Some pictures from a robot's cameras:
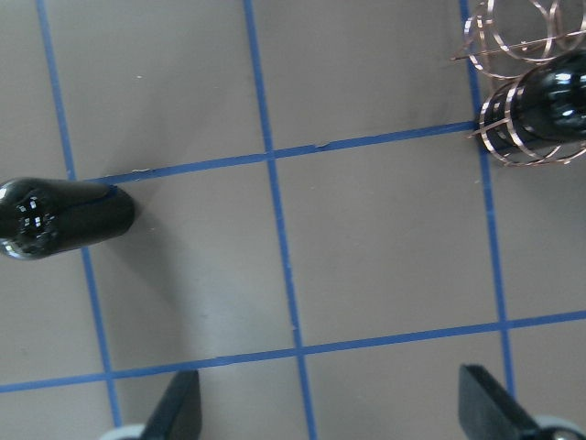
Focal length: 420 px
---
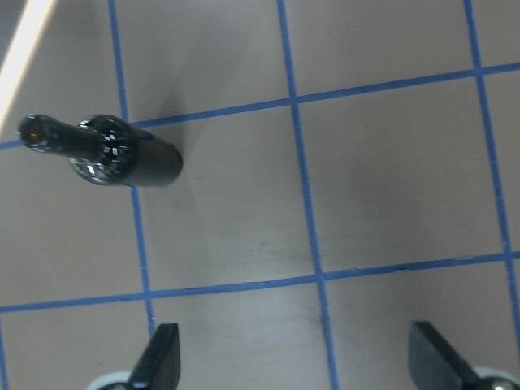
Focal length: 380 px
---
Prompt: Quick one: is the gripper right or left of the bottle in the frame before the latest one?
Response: Right

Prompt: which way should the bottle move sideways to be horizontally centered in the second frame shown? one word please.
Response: Right

